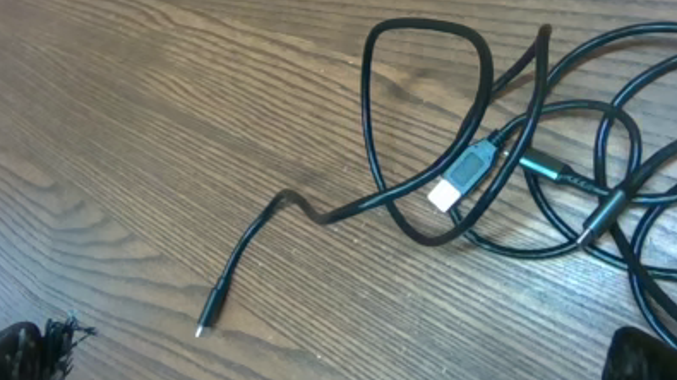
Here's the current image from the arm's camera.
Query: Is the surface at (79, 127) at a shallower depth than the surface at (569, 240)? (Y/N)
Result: N
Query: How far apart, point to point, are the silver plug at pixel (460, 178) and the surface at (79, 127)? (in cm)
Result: 31.1 cm
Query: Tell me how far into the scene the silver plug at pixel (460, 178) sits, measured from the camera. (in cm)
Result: 27.6 cm
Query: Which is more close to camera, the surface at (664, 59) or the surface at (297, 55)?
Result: The surface at (664, 59)
